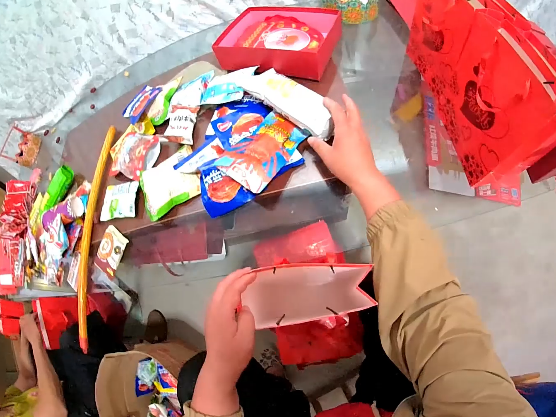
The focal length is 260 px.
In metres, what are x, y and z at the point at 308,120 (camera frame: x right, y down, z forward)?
(0.051, -0.154, 0.426)

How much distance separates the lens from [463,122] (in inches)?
14.21

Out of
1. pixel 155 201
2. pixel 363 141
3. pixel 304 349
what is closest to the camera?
pixel 363 141

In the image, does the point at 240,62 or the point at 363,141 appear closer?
the point at 363,141

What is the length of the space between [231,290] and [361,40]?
1.324 meters

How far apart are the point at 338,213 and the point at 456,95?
55.8cm

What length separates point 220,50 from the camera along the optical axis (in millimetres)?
535

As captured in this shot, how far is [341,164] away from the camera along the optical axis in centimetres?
38.6

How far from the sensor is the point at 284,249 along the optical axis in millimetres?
615

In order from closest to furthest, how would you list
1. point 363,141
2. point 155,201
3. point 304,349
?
1. point 363,141
2. point 155,201
3. point 304,349

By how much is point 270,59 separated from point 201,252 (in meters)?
0.568

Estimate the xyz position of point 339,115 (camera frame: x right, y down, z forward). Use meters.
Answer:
(0.099, -0.155, 0.392)

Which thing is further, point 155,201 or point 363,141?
point 155,201

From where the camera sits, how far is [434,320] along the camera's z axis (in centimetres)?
23.1

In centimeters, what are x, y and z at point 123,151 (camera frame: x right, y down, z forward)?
(-39.3, -14.5, 55.1)

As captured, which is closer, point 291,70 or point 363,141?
point 363,141

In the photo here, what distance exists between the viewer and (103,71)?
29.38 inches

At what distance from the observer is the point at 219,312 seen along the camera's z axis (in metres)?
0.305

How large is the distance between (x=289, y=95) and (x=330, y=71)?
0.209 meters

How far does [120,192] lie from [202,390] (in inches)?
18.74

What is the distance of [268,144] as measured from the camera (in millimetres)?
452

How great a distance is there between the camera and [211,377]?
0.279 m

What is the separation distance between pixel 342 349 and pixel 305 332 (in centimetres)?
10.7
